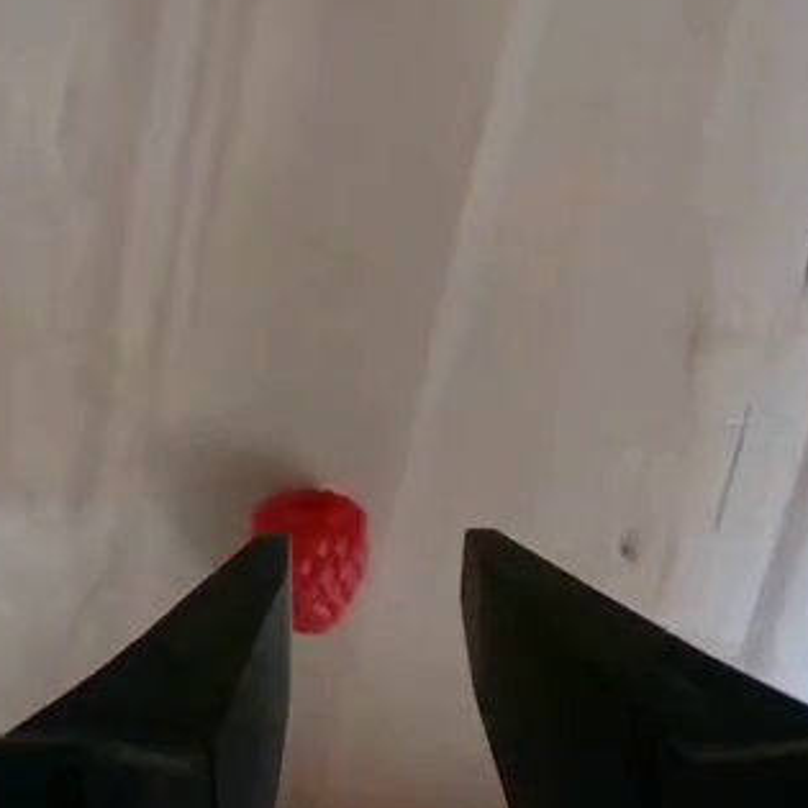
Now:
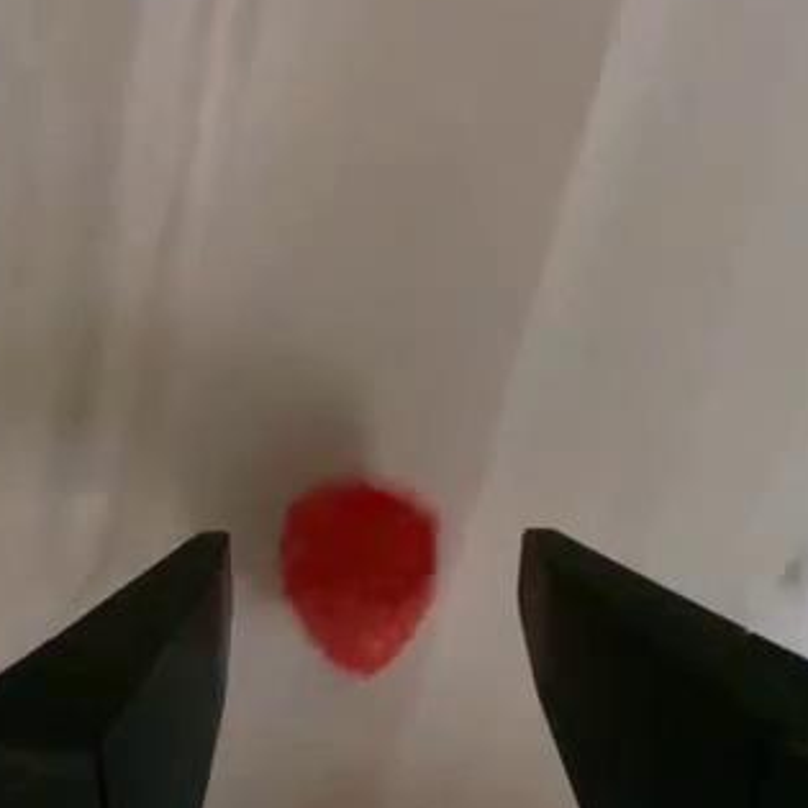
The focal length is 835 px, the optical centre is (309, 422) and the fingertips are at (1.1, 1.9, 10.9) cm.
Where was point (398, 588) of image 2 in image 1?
[340, 566]
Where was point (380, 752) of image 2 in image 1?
[332, 697]
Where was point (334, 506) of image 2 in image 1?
[288, 505]
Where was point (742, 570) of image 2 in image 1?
[594, 545]
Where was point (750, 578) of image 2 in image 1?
[601, 552]
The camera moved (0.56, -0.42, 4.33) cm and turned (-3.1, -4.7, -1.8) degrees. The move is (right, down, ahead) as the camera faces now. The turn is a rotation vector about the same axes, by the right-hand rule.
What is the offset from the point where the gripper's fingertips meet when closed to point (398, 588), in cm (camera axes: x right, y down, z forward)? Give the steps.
Same point in image 1: (340, 566)
Lens distortion: small
Without the rotation = (340, 566) rotated by (3.1, 4.7, 1.8) degrees = (405, 523)
Parallax in y = 523 − 588 = -65 px
Pixels from centre = 523 − 422 = 101 px
Depth = (focal length × move down − pixels from centre × move ahead) / parallax = (835 × (-0.42) − 101 × 4.33) / (-65) = (-350.7 − 437.33) / (-65) = -788.03 / (-65) = 12.1 cm
Right of the camera = (x − centre x) × depth / focal length = (398 − 309) × 12.1 / 835 = 1.3 cm
Down from the camera = (y − centre y) × depth / focal length = (588 − 422) × 12.1 / 835 = 2.4 cm
Offset = (right, down, depth) − fingertips = (1.3, 2.4, 12.1) − (1.1, 1.9, 10.9) = (0.2, 0.5, 1.2) cm
Is that point where the fingertips would close? maybe
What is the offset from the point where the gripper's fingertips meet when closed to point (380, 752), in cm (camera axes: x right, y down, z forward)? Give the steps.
Same point in image 1: (332, 697)
Lens distortion: small
Without the rotation = (332, 697) rotated by (3.1, 4.7, 1.8) degrees = (392, 651)
Parallax in y = 651 − 752 = -101 px
Pixels from centre = 651 − 422 = 229 px
Depth = (focal length × move down − pixels from centre × move ahead) / parallax = (835 × (-0.42) − 229 × 4.33) / (-101) = (-350.7 − 991.57) / (-101) = -1342.27 / (-101) = 13.3 cm
Right of the camera = (x − centre x) × depth / focal length = (380 − 309) × 13.3 / 835 = 1.1 cm
Down from the camera = (y − centre y) × depth / focal length = (752 − 422) × 13.3 / 835 = 5.3 cm
Offset = (right, down, depth) − fingertips = (1.1, 5.3, 13.3) − (1.1, 1.9, 10.9) = (0.0, 3.4, 2.4) cm
Is that point where the fingertips would close? no
